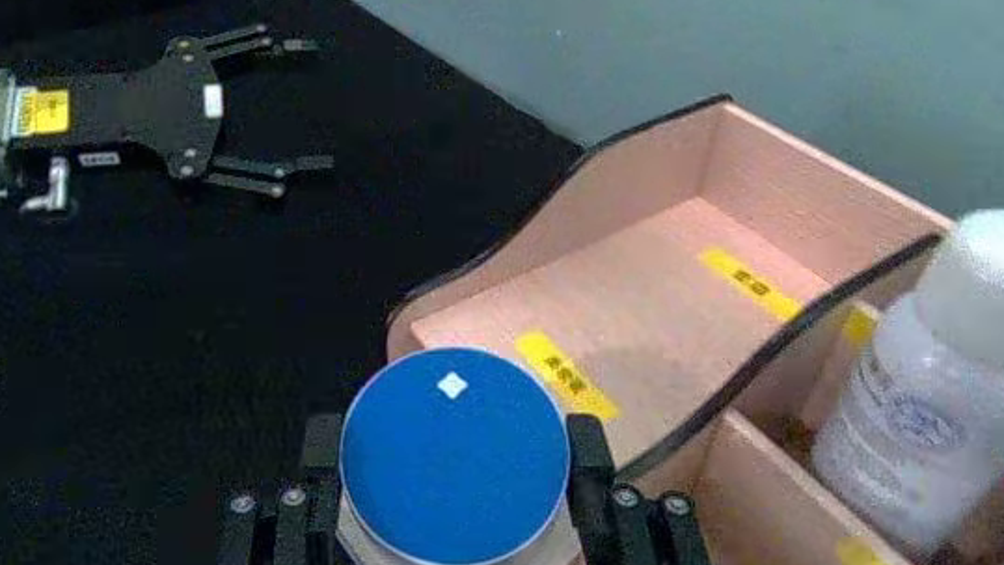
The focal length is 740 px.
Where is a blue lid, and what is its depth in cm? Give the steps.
Location: (455, 446)
Edges: (341, 458), (569, 458)
Size in the image = 569 − 341 = 228 px
Physical size ≈ 4.6 cm
Depth = focal length × physical size ÷ size in the image = 740 × 4.6 ÷ 228 = 14.9 cm
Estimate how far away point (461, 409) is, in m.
0.153
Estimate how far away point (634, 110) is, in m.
0.512
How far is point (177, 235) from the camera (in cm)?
48.8
